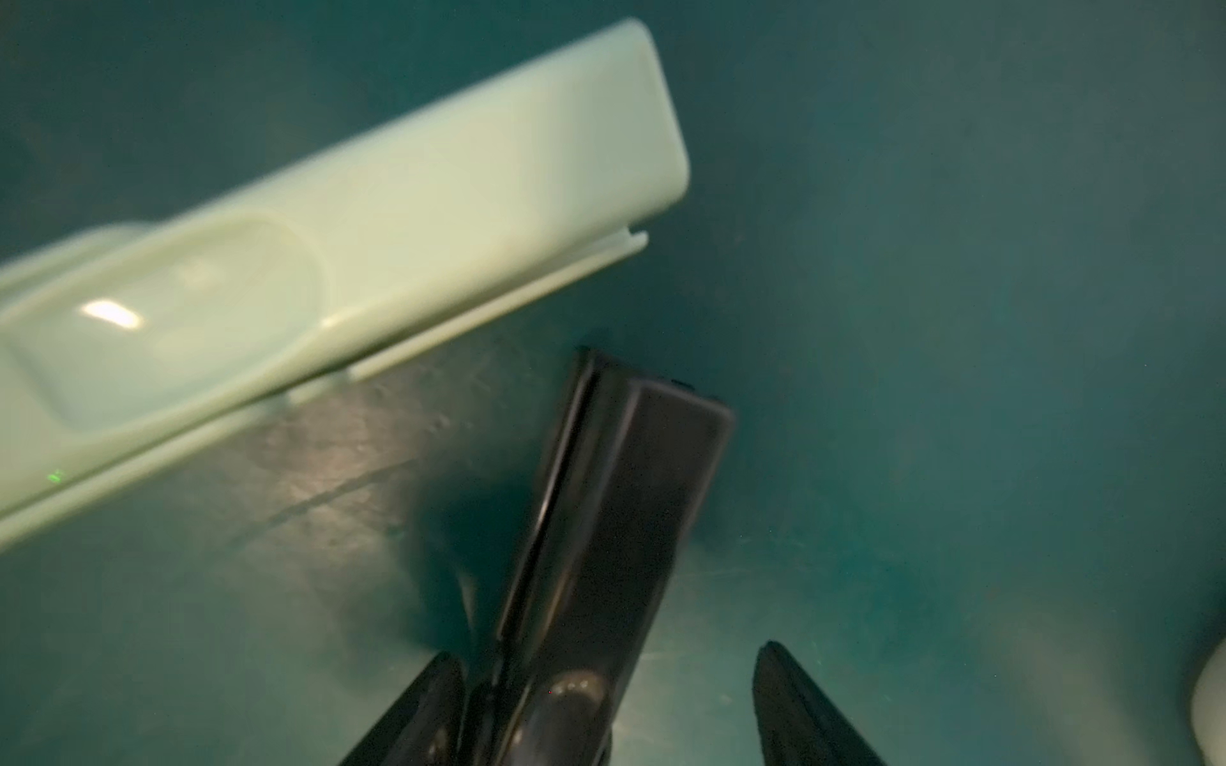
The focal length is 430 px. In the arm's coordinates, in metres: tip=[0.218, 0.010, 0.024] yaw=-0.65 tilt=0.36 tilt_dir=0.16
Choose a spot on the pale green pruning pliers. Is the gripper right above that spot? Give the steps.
Pale green pruning pliers: pixel (373, 264)
Spot straight below the gripper: (608, 639)
Error right in the image ≈ -0.033 m
Error up in the image ≈ 0.073 m
Image right, in the arm's axes = (cos(yaw), sin(yaw)) = (cos(-0.65), sin(-0.65)) = (0.796, -0.605)
Image up, in the arm's axes = (-sin(yaw), cos(yaw)) = (0.605, 0.796)
Move = error right · image right + error up · image up = -0.033 · (0.796, -0.605) + 0.073 · (0.605, 0.796) = (0.018, 0.078) m
New position = tip + move = (0.218, 0.010) + (0.018, 0.078) = (0.236, 0.088) m
Distance to move = √(0.018² + 0.078²) = 0.080 m
Lined up (within 0.02 m)? 0.080 ≥ 0.02, so no
